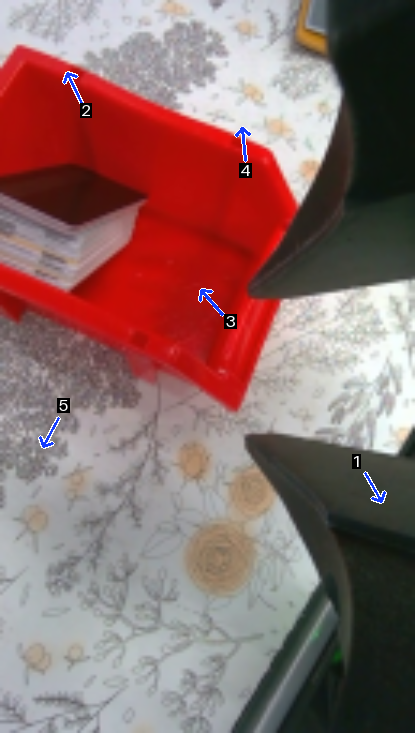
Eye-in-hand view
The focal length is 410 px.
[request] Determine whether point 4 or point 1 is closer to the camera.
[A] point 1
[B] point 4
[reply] A
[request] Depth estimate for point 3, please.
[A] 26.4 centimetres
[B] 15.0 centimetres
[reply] A
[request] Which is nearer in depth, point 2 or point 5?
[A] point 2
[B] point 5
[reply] A
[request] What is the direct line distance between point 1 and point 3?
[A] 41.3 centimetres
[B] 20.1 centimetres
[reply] B
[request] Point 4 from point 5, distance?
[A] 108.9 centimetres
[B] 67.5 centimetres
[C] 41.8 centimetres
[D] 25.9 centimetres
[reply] D
